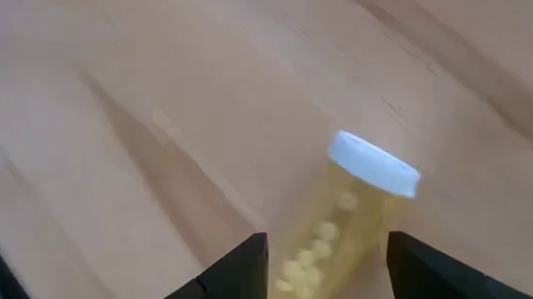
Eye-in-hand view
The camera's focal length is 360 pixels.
[request] What's the left-right separation from the fingertips to the yellow medicine bottle at [370, 180] in centimetres? Tell me briefly.
[reply] Close to 1 cm right.
[request] For the hand to aim right at the yellow medicine bottle at [370, 180], up or down according to its camera? Tell me briefly.
[reply] Camera frame says up.
[request] From this vantage point, how far off is the yellow medicine bottle at [370, 180] in centimetres? Tell me briefly.
[reply] The camera is 11 cm from the yellow medicine bottle at [370, 180].
